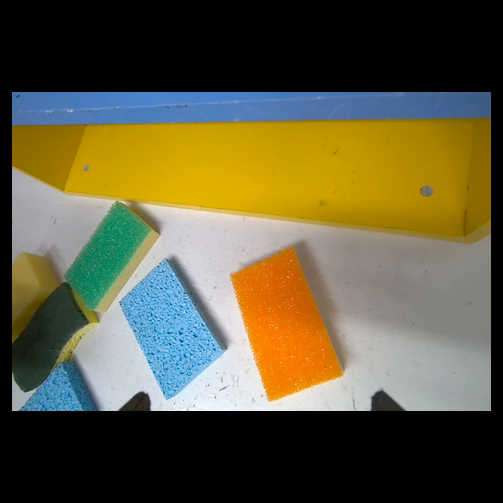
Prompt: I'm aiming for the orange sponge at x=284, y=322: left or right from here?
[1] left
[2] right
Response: 2

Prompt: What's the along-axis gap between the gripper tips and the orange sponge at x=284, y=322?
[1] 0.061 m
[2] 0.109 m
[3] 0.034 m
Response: 2

